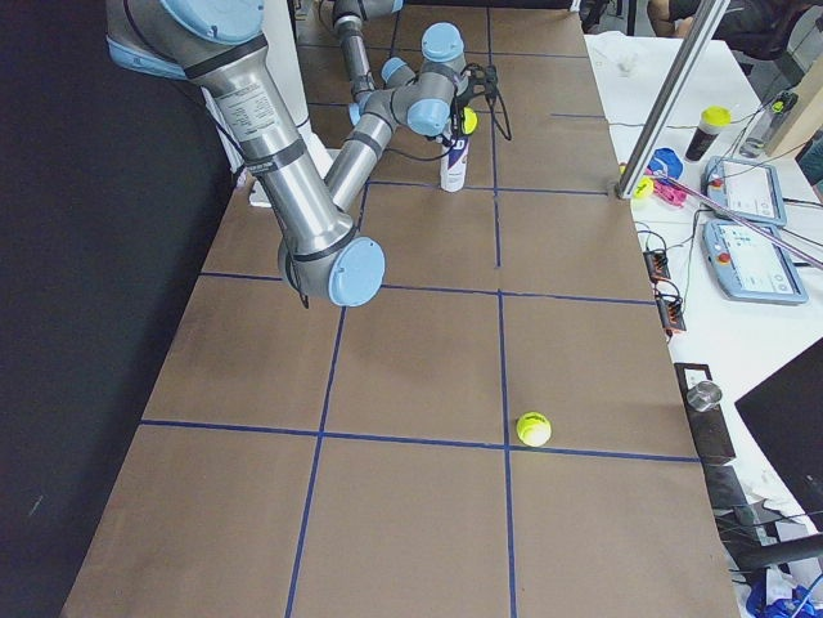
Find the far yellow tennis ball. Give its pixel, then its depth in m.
(534, 429), 0.970 m
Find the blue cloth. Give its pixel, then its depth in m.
(665, 160), 1.685 m
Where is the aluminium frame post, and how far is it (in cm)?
(706, 19), 101.6 cm
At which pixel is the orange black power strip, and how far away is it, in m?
(671, 314), 1.278 m
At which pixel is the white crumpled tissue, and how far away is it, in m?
(626, 62), 2.034 m
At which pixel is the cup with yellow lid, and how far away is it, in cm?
(713, 119), 155.8 cm
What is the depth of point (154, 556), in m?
0.889
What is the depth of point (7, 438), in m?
0.793
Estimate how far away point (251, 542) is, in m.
0.901
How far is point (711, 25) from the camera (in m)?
1.016
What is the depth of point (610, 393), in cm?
107.6
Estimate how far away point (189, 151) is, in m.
1.347
